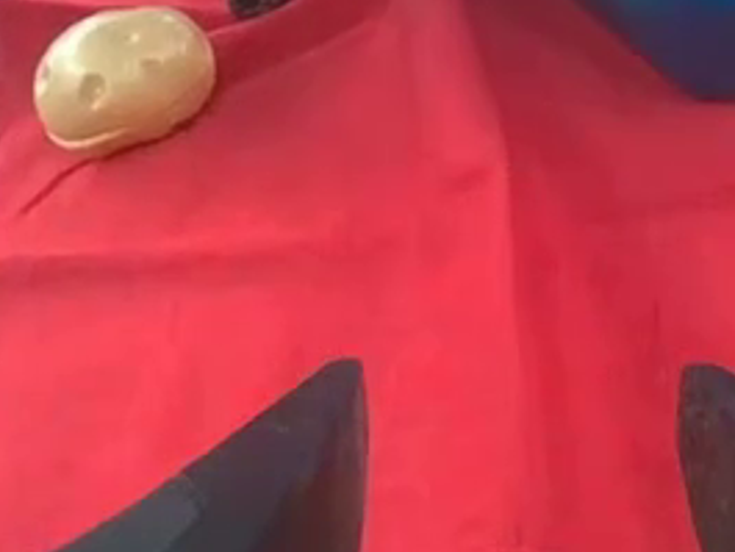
### Would a 40 mm slot accommodate the tan potato widthwise?
no

### Depth estimate for the tan potato, please. Use mm.
276 mm

